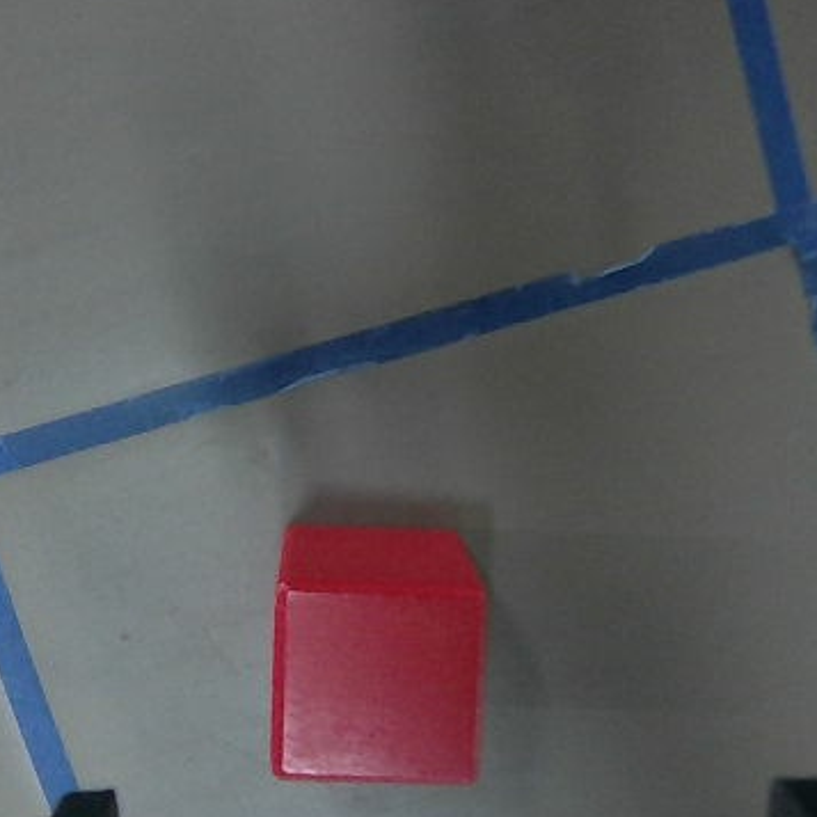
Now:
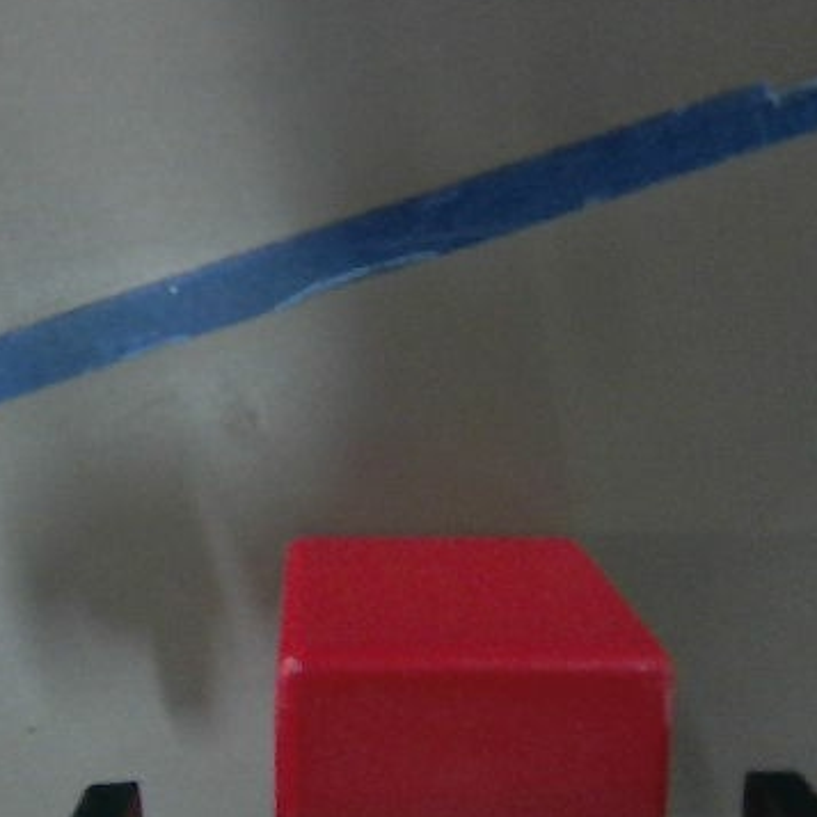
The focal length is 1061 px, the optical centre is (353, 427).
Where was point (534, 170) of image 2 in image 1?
[434, 317]
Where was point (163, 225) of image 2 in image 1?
[217, 342]
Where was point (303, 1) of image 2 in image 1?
[303, 218]
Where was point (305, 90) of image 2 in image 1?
[302, 268]
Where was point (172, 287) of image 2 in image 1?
[221, 377]
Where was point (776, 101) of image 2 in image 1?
[578, 283]
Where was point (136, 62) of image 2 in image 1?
[205, 250]
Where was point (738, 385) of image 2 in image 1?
[554, 446]
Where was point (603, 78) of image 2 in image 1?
[475, 267]
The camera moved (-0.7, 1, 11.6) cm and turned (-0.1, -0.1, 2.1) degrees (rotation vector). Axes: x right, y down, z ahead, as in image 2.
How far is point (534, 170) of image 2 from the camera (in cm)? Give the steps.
Same point in image 1: (434, 317)
Lens distortion: small
Without the rotation = (434, 317) rotated by (0.1, 0.1, -2.1) degrees = (432, 312)
Shift in y = 312 − 170 = 142 px
Pixels from centre = 312 − 427 = -115 px
Depth = (focal length × move down − pixels from centre × move ahead) ÷ shift = (1061 × 1 − (-115) × 11.6) ÷ 142 = (1061 − (-1334)) ÷ 142 = 2395 ÷ 142 = 16.9 cm
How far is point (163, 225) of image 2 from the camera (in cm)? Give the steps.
Same point in image 1: (217, 342)
Lens distortion: small
Without the rotation = (217, 342) rotated by (0.1, 0.1, -2.1) degrees = (216, 345)
Shift in y = 345 − 225 = 120 px
Pixels from centre = 345 − 427 = -82 px
Depth = (focal length × move down − pixels from centre × move ahead) ÷ shift = (1061 × 1 − (-82) × 11.6) ÷ 120 = (1061 − (-951.2)) ÷ 120 = 2012.2 ÷ 120 = 16.8 cm
